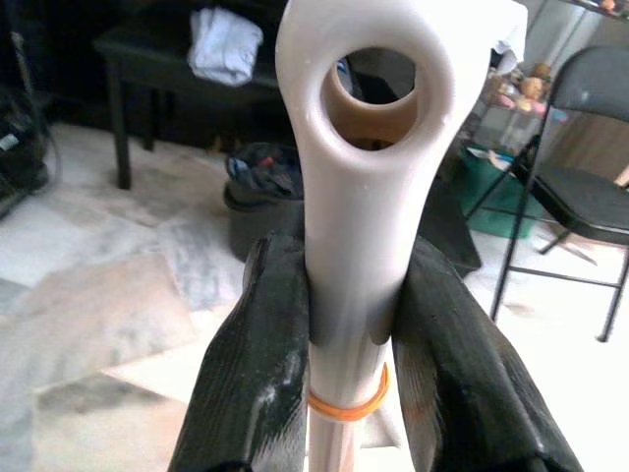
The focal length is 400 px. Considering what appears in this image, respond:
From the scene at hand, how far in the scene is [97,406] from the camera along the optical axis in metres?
0.779

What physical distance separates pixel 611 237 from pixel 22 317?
4.458 ft

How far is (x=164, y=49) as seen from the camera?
3.271 ft

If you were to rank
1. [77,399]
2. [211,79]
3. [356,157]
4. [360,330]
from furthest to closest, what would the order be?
[211,79]
[77,399]
[360,330]
[356,157]

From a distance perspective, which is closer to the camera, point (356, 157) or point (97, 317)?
point (356, 157)

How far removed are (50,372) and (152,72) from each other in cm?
71.3

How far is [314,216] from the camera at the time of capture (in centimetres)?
6.9

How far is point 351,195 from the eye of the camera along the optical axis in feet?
0.207

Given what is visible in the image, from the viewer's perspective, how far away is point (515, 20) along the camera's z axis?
1016 millimetres

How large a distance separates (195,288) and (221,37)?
621mm

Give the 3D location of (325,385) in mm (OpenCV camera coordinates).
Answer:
(2, 36, 96)

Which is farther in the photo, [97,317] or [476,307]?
[97,317]

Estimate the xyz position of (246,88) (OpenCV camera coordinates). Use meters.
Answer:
(-0.179, -0.367, 1.010)

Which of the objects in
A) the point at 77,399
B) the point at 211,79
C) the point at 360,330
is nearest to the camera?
the point at 360,330

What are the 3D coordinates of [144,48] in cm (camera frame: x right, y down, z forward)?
(-42.0, -45.2, 97.9)

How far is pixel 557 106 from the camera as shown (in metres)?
1.090

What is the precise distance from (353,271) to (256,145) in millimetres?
1052

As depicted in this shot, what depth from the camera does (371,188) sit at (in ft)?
0.203

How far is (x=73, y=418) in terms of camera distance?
2.482 feet

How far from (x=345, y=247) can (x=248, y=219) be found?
96.2cm

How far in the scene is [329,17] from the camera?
67 mm

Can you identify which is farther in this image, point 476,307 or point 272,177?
point 272,177

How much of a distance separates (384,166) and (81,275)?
1078 mm
